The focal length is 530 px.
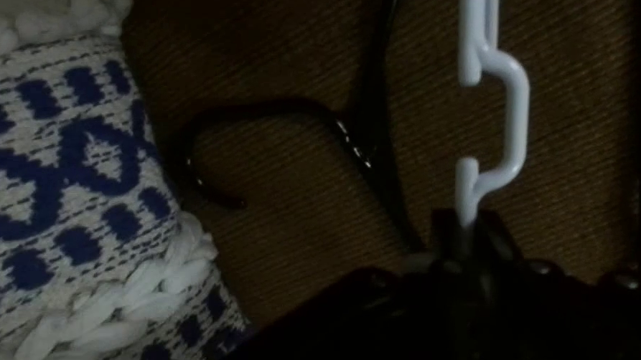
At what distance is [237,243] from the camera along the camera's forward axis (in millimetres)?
293

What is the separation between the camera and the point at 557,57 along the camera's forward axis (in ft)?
0.69

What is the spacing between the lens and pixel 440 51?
22.6 cm

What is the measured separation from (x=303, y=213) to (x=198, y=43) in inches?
3.86

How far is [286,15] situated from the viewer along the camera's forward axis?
0.24 meters

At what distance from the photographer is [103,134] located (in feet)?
0.82

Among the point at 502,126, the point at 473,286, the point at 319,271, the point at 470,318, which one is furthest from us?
the point at 319,271

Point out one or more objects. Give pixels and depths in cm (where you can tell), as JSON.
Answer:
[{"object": "black hanger", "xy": [374, 112]}, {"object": "blue-white pillow", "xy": [12, 199], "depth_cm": 22.6}]

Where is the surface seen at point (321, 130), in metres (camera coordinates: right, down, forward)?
(0.001, -0.024, 0.255)

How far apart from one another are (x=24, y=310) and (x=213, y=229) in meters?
0.10

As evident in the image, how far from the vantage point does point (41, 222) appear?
0.23 m

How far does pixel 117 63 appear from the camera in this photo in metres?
0.27

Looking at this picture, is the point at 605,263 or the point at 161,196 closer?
the point at 605,263

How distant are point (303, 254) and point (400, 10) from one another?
0.13 meters

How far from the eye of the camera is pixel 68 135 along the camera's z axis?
241 mm

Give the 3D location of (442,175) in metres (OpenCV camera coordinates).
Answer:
(0.057, -0.002, 0.242)

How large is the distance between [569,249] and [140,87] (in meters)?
0.23

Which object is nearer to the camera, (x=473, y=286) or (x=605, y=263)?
(x=473, y=286)
